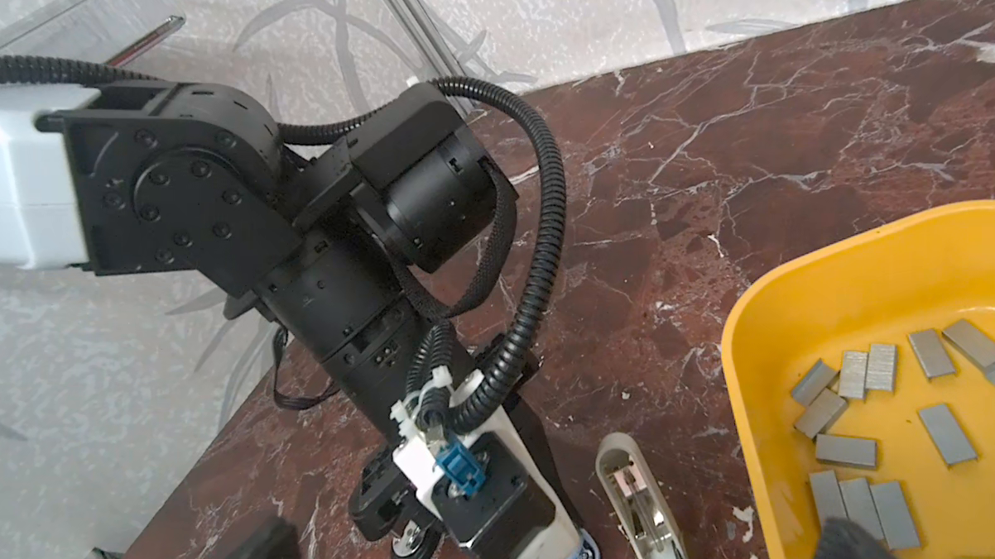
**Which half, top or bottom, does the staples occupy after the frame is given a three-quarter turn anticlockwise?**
bottom

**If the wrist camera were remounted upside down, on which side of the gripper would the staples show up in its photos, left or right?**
left

